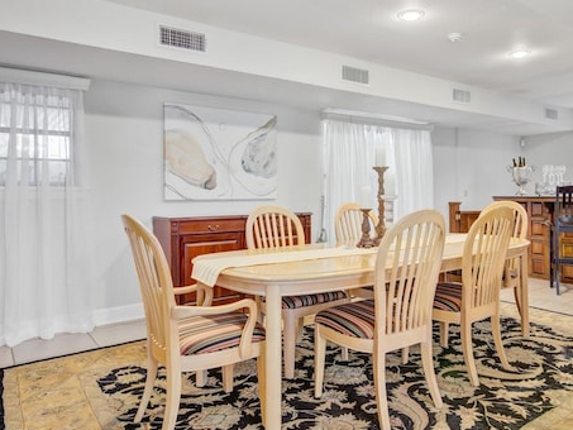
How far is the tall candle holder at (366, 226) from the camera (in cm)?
287.5
